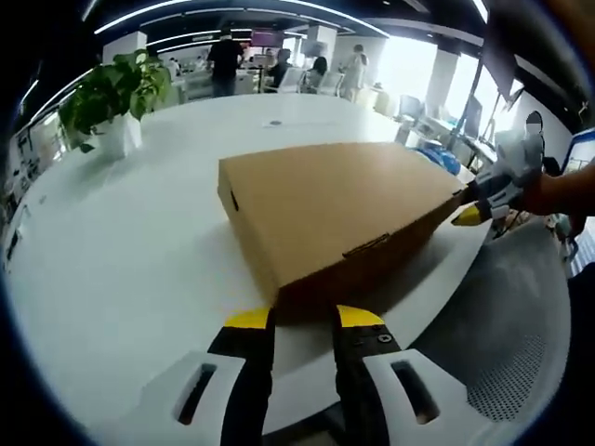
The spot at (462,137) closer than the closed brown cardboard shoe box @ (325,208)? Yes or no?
No.
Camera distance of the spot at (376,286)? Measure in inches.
8.2 inches.
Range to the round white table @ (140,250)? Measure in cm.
18.8 centimetres.
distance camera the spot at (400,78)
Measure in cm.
347.5 centimetres.
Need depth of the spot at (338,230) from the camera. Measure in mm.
131 millimetres.
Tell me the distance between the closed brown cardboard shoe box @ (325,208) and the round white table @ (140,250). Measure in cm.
23.9 centimetres.
